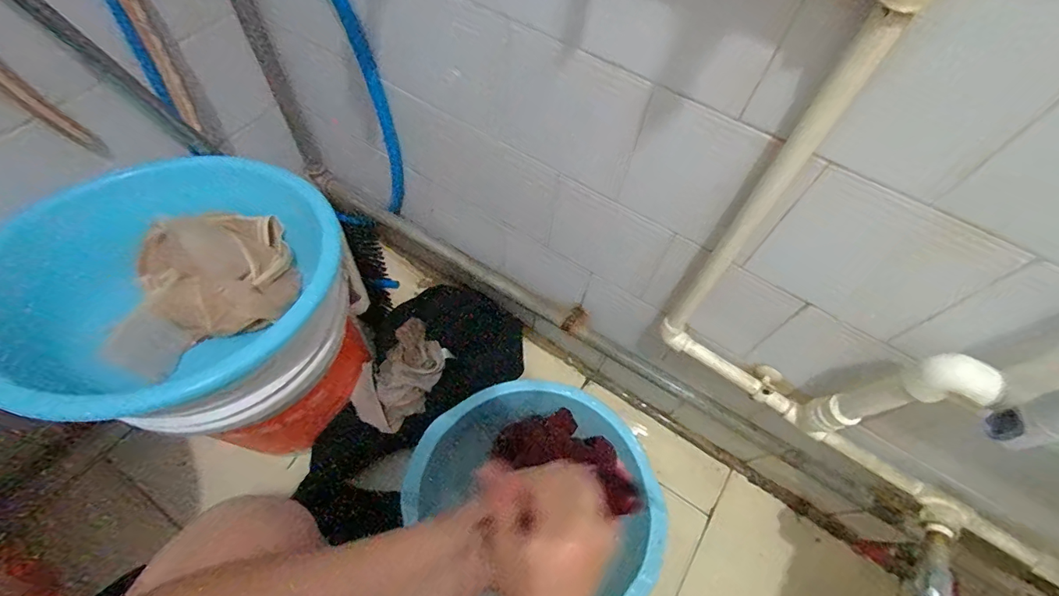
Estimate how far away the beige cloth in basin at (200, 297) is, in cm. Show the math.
Endpoints: (100, 354), (293, 256)
Real size ≈ 26.1 cm
Size in the image = √((293 − 100)² + (354 − 256)²) = 216 px
Focal length ≈ 460 px
Distance from the camera = focal length × real size ÷ size in the image = 460 × 26.1 ÷ 216 = 55.6 cm
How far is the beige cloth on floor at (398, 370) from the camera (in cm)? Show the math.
Endpoints: (436, 340), (363, 422)
Real size ≈ 18.6 cm
Size in the image = √((436 − 363)² + (422 − 340)²) = 110 px
Distance from the camera = focal length × real size ÷ size in the image = 460 × 18.6 ÷ 110 = 77.8 cm
